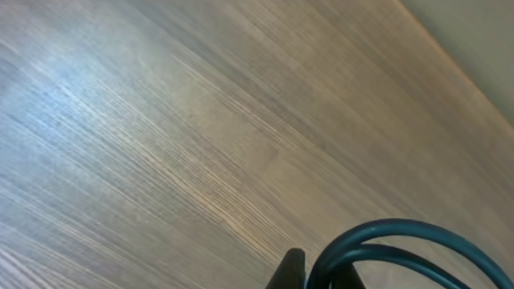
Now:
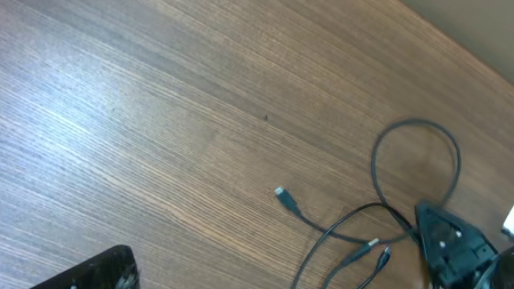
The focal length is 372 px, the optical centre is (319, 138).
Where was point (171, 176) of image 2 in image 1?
[232, 188]
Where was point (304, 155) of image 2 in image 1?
[350, 187]
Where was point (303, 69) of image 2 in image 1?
[361, 106]
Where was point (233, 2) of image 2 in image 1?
[310, 34]
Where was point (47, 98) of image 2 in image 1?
[133, 95]
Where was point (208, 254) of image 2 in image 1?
[254, 267]
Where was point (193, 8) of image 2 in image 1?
[274, 33]
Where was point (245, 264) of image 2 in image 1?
hidden
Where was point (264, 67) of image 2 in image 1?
[328, 99]
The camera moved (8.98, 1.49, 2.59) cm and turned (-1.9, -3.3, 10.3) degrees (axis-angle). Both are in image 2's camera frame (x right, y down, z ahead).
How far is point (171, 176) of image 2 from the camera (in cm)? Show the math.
In image 1: (232, 188)
Lens distortion: small
With the camera's turn undone = (232, 188) rotated by (1.9, 3.3, -10.3) degrees = (264, 188)
Shift in x = 264 − 171 = 93 px
Pixels from centre = 264 − 319 = -55 px
Depth = (focal length × move right − pixels from centre × move ahead) / shift = (372 × 8.98 − (-55) × 2.59) / 93 = (3340.56 − (-142.45)) / 93 = 3483.01 / 93 = 37.5 cm
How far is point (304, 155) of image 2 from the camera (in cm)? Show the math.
In image 1: (350, 187)
Lens distortion: small
With the camera's turn undone = (350, 187) rotated by (1.9, 3.3, -10.3) degrees = (379, 167)
Shift in x = 379 − 304 = 75 px
Pixels from centre = 379 − 319 = 60 px
Depth = (focal length × move right − pixels from centre × move ahead) / shift = (372 × 8.98 − 60 × 2.59) / 75 = (3340.56 − 155.4) / 75 = 3185.16 / 75 = 42.5 cm
